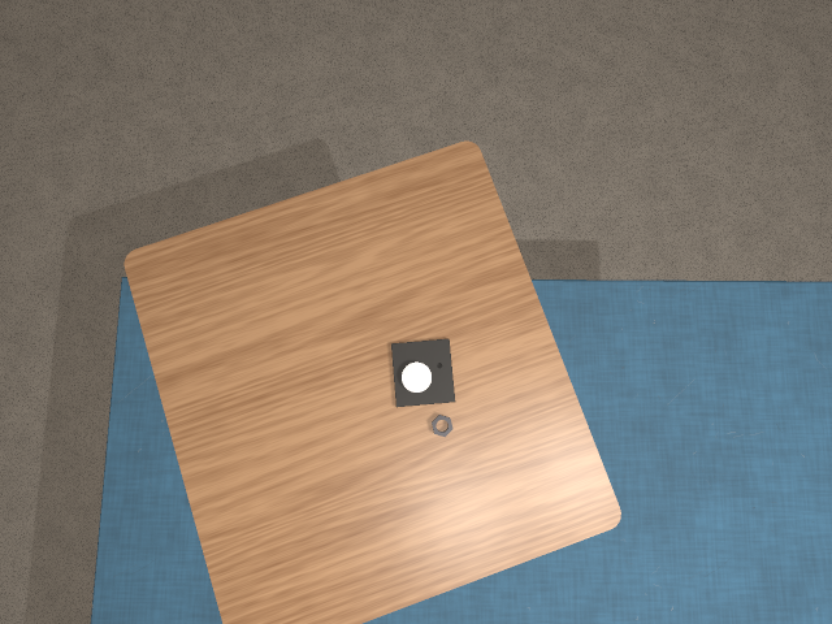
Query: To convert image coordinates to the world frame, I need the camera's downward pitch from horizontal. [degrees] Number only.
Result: 82
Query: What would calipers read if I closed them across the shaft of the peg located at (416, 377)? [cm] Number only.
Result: 3.0
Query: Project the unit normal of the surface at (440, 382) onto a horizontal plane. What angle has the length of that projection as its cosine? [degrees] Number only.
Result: 90
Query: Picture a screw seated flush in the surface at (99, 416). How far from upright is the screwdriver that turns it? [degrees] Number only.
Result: 0
